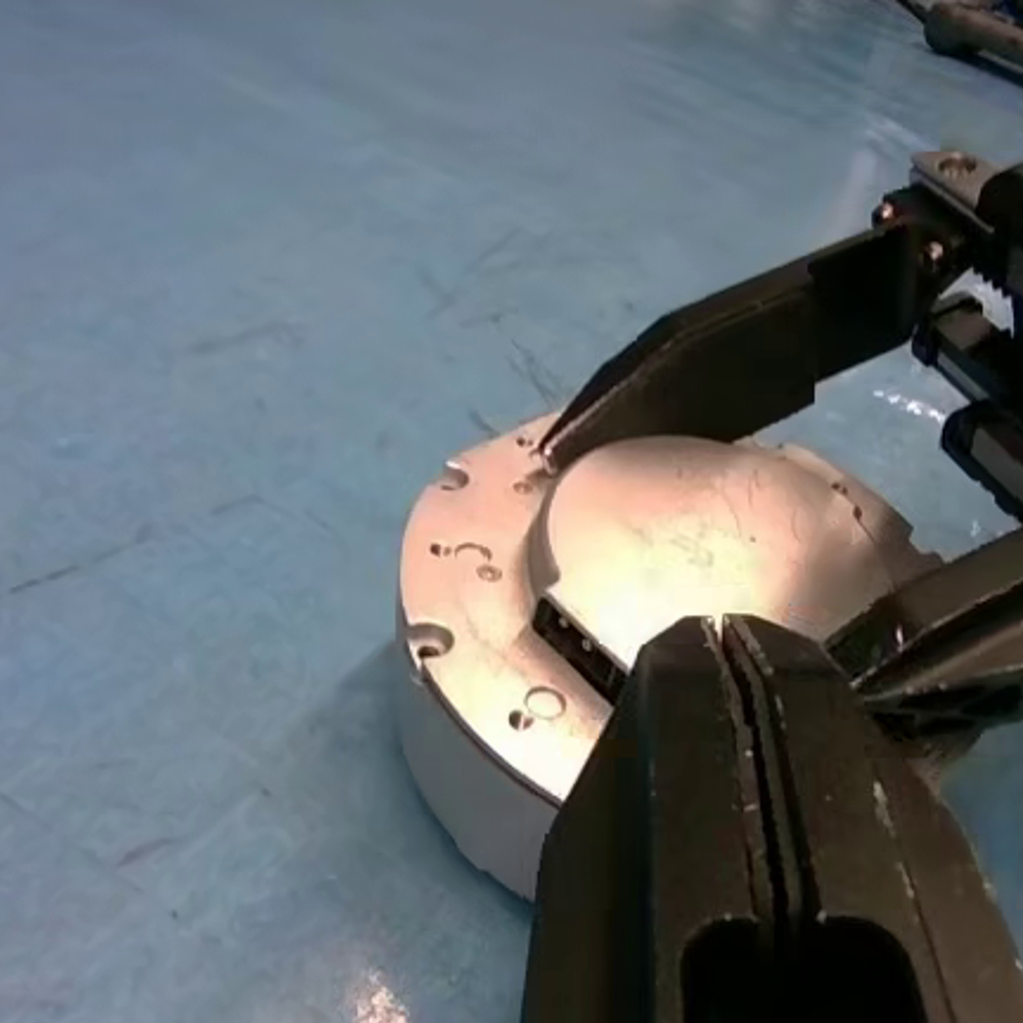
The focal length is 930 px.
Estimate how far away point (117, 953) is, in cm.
11.5
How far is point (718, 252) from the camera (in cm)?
34.2
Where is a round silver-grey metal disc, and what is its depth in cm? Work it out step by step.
Pixel: (654, 531)
Edge pixels: (403, 749), (772, 448)
Apparent size = sqrt((772 - 403)^2 + (749 - 448)^2) = 476 px
True size: about 7.3 cm
Depth = focal length * true size / apparent size = 930 * 7.3 / 476 = 14.3 cm
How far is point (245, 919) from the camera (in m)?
0.122
